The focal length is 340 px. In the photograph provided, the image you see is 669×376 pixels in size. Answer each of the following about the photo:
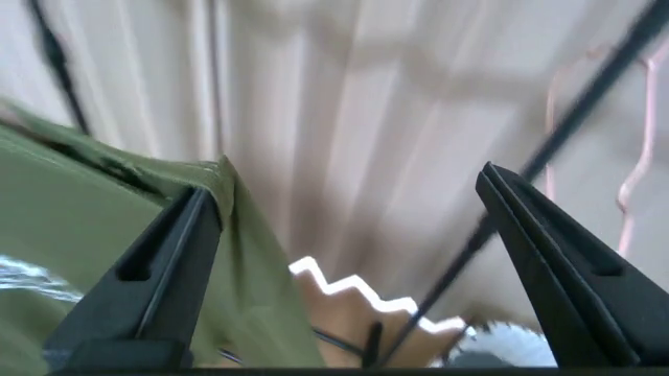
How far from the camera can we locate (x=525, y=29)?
0.475 m

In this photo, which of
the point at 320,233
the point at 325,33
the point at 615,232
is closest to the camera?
the point at 325,33

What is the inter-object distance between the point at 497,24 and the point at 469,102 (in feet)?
0.437

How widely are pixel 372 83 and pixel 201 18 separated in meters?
0.307

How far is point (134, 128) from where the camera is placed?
797 millimetres

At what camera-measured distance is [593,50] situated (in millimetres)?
474

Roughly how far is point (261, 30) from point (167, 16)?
165 millimetres

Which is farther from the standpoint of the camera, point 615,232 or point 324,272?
point 324,272

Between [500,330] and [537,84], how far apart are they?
52.1 centimetres

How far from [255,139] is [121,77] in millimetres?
291

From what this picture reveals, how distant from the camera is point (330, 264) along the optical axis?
109.4cm

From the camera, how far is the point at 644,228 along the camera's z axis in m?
0.697

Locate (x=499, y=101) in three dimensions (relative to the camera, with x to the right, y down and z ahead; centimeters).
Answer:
(28.1, -14.5, 56.5)

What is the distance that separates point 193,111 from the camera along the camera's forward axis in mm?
723

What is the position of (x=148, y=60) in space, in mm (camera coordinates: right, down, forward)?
(-347, -243, 637)

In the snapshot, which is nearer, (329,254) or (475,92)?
(475,92)

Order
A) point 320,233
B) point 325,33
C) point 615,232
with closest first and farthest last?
1. point 325,33
2. point 615,232
3. point 320,233

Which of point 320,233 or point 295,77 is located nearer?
point 295,77

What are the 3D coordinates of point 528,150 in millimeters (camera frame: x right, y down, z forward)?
(365, -69, 623)

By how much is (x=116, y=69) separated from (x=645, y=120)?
0.949m

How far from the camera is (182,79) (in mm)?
664

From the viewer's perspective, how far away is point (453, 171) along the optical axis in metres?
0.699

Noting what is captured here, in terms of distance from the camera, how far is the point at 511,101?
56.0cm
